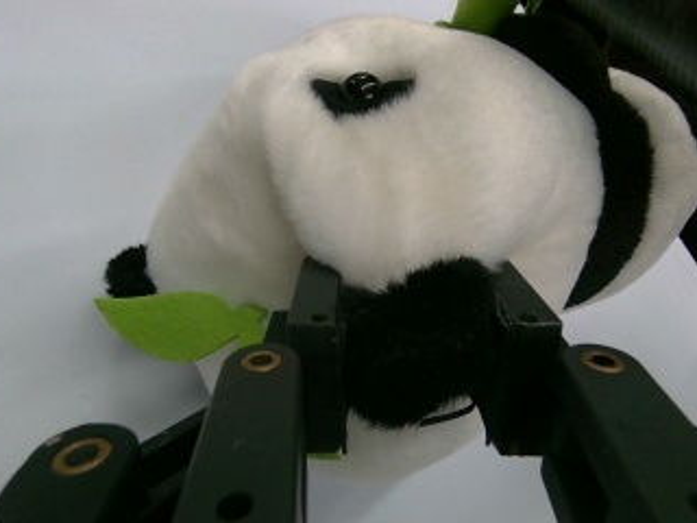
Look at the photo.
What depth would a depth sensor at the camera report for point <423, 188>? 11.2cm
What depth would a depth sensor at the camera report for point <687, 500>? 4.5cm
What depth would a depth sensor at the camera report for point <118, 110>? 20.2cm
